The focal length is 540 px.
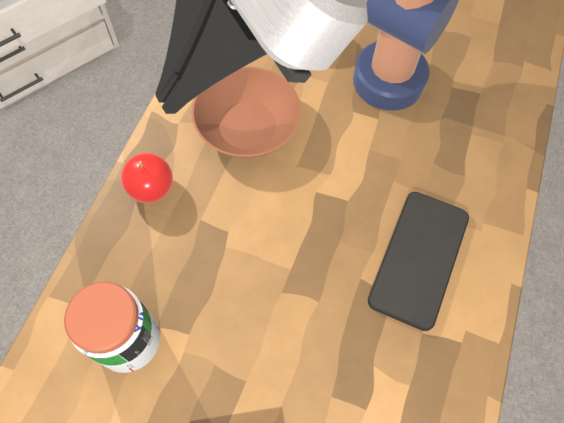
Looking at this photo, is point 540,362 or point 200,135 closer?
point 200,135

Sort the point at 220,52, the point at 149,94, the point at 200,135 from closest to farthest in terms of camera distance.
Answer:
the point at 220,52, the point at 200,135, the point at 149,94

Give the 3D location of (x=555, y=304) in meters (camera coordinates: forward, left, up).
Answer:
(1.582, -0.799, -0.271)

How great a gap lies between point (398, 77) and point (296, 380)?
39.5 cm

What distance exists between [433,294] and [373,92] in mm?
270

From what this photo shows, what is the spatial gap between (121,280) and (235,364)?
0.16 meters

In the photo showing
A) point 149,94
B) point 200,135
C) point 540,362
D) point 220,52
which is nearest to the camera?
point 220,52

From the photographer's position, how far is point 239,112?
72.0 centimetres

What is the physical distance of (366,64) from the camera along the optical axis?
718mm

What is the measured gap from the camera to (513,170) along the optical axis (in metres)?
0.69

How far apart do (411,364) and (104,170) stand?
1390mm

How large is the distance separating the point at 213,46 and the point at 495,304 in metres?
0.49

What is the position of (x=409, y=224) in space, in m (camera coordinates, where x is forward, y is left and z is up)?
(0.650, -0.153, -0.016)

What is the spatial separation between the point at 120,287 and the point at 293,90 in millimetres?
340

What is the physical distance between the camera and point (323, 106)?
2.397 ft

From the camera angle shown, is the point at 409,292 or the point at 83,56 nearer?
the point at 409,292

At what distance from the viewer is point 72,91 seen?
1876 millimetres

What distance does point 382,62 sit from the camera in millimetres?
684

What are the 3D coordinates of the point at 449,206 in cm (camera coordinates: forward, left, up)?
(66.1, -20.5, 0.6)

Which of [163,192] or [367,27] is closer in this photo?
[163,192]

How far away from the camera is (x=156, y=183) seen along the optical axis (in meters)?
0.62

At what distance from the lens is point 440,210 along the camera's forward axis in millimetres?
658

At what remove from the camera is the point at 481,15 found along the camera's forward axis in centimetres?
80.7
